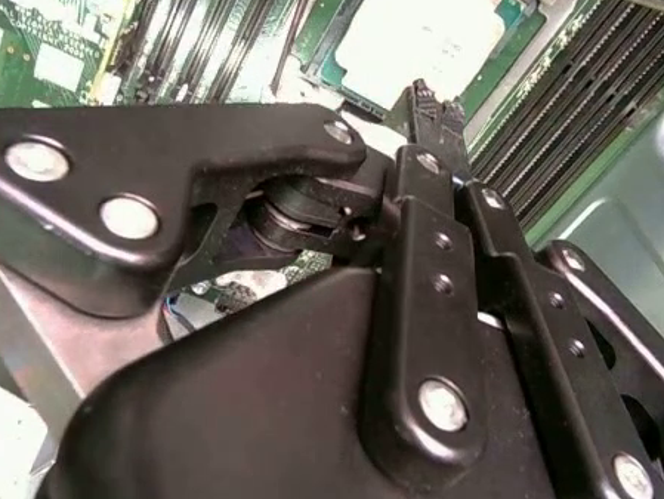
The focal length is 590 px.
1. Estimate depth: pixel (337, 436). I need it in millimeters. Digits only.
67
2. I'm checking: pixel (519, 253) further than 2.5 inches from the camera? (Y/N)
Y
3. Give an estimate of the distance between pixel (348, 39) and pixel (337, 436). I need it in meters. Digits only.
0.142
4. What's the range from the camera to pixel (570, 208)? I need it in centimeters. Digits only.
22.4
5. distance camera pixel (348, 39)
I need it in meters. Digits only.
0.180
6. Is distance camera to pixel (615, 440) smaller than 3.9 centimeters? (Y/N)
N
